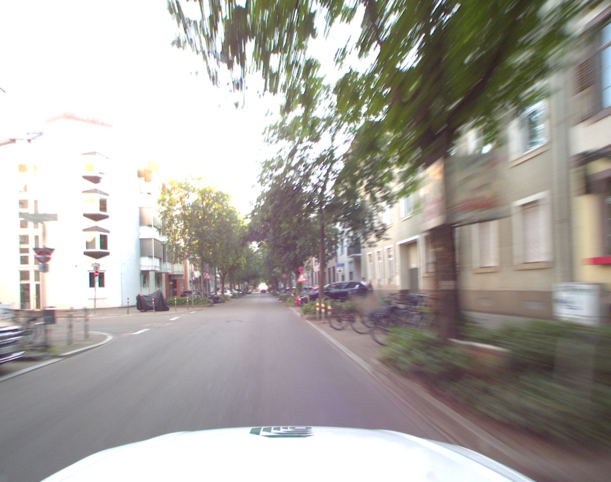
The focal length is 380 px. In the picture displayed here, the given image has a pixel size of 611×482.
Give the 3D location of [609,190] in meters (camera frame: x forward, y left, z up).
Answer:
(10.25, -7.48, 1.16)

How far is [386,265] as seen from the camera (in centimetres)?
2676

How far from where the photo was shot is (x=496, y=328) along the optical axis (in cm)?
662

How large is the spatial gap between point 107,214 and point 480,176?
1139 inches

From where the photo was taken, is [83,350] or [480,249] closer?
[83,350]

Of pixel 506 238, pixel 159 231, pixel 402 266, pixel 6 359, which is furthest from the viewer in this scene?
pixel 159 231

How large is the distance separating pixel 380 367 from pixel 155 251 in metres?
32.5

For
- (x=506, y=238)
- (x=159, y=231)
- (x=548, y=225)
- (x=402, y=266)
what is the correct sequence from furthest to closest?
(x=159, y=231)
(x=402, y=266)
(x=506, y=238)
(x=548, y=225)

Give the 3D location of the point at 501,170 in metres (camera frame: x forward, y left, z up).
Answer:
(5.08, -2.42, 0.83)

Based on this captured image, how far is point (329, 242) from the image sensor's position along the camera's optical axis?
113ft

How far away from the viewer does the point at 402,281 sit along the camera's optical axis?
24.2 meters

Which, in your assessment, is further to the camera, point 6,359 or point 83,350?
point 83,350

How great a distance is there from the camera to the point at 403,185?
7242 mm

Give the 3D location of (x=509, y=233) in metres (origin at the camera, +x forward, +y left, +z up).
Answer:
(13.68, -6.91, 0.17)

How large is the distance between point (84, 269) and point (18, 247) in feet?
22.5

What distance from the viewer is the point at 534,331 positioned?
17.3 ft

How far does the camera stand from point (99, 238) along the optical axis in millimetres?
27579

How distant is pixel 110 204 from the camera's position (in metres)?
28.9

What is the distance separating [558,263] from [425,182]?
811 centimetres

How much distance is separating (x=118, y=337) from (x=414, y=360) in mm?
10219

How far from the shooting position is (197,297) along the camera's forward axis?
33.2 meters

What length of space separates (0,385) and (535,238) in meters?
14.4

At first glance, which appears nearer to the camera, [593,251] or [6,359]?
[6,359]
